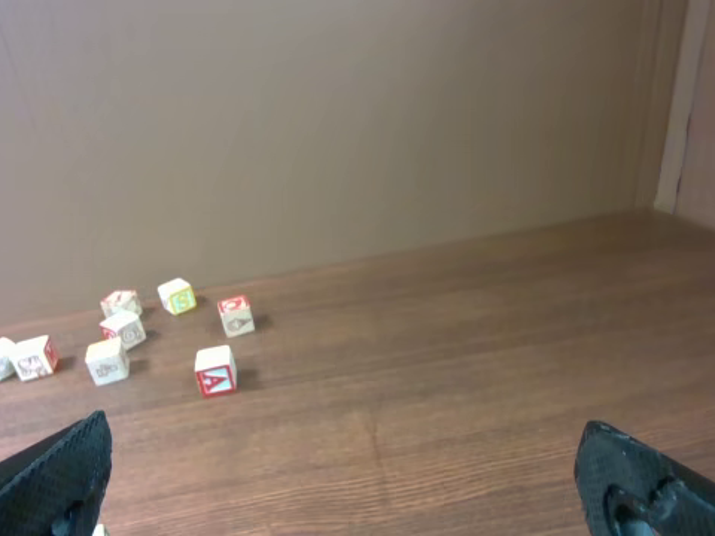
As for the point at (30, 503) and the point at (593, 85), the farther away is the point at (593, 85).
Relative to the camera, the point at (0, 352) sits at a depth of 473 millimetres.
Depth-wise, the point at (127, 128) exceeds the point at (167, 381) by 90 millimetres.
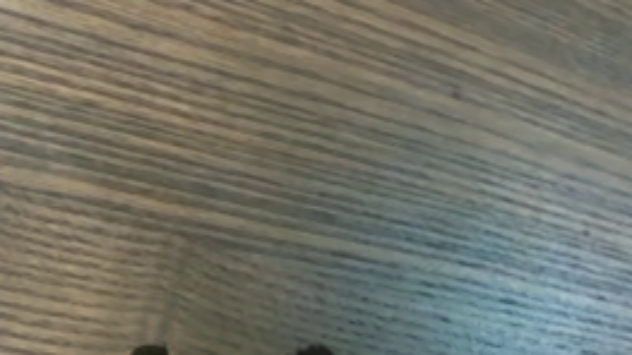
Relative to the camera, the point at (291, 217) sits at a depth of 137 millimetres.
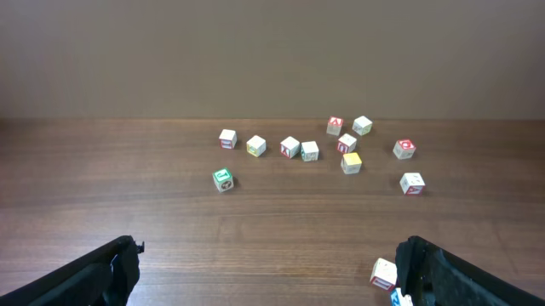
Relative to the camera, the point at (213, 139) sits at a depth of 641 millimetres.
